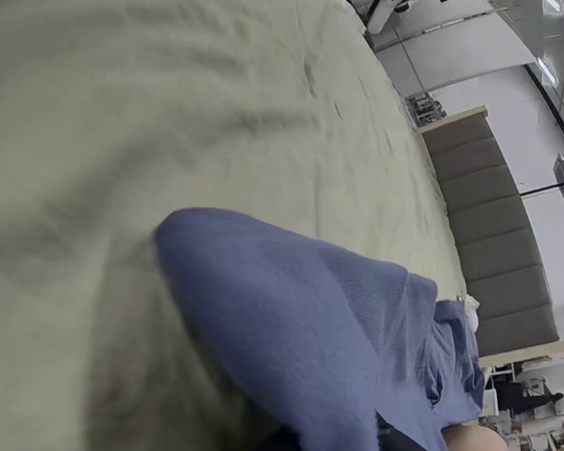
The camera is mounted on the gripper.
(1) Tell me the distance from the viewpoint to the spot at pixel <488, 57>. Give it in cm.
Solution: 221.9 cm.
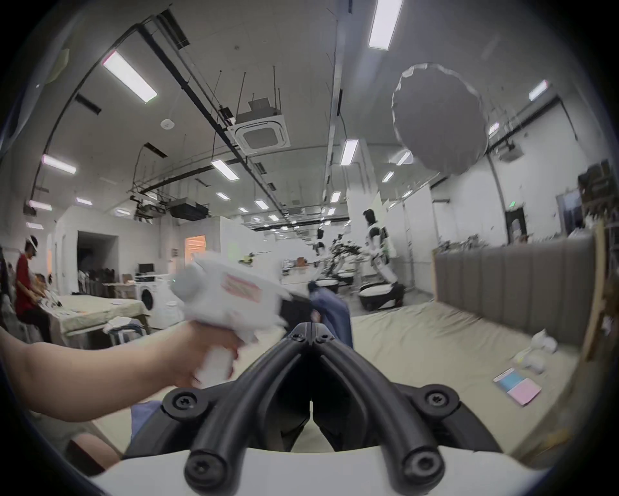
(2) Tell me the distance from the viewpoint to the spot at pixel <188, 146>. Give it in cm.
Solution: 508.3 cm.
